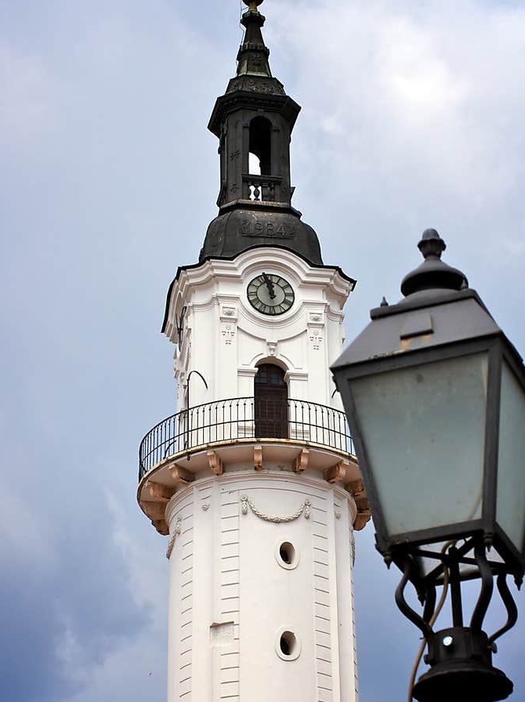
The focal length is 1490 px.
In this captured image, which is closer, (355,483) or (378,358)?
(378,358)

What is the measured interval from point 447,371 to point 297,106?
4205cm

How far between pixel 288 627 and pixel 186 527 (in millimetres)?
4060

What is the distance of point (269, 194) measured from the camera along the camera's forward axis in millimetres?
45815

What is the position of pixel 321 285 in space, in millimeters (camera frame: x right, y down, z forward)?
(1710, -1892, 43009)

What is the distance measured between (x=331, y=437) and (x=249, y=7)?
1818cm

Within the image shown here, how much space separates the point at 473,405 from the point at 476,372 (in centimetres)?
15

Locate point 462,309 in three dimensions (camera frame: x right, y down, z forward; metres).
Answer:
(0.92, -0.19, 6.82)

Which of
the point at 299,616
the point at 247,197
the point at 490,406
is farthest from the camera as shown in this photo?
the point at 247,197

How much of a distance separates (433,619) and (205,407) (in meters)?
34.4

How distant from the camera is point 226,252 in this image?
4327 centimetres

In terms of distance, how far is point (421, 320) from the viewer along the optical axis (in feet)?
22.5

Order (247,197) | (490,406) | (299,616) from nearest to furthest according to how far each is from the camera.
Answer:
1. (490,406)
2. (299,616)
3. (247,197)

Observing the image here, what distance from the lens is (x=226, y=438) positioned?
39.9 m

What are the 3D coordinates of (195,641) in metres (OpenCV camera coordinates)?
(-1.69, 7.33, 37.65)

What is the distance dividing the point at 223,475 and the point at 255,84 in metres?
15.0

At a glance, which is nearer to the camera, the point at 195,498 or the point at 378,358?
the point at 378,358

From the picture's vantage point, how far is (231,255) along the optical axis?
140ft

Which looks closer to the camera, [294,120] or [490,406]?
[490,406]

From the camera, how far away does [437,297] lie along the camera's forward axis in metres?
6.98

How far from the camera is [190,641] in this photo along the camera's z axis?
3781 cm

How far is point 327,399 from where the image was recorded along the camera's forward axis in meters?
41.4

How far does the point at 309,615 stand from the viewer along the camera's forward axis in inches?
1494
